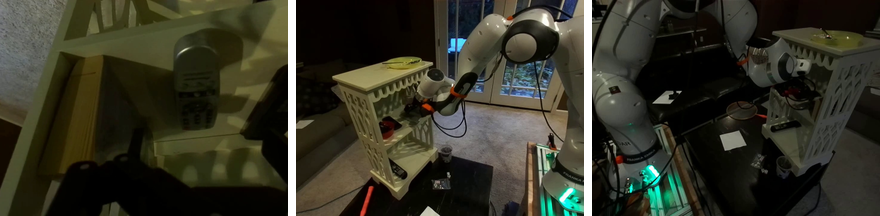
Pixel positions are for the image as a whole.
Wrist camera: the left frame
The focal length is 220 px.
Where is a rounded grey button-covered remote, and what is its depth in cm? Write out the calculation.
Location: (196, 82)
Opposite edges: (174, 81), (219, 81)
Size in the image = 219 - 174 = 45 px
Actual size ≈ 4.1 cm
Depth = focal length × actual size / size in the image = 220 × 4.1 / 45 = 20.0 cm
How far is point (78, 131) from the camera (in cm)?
16.3
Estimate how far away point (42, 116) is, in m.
0.17
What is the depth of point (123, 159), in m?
0.11
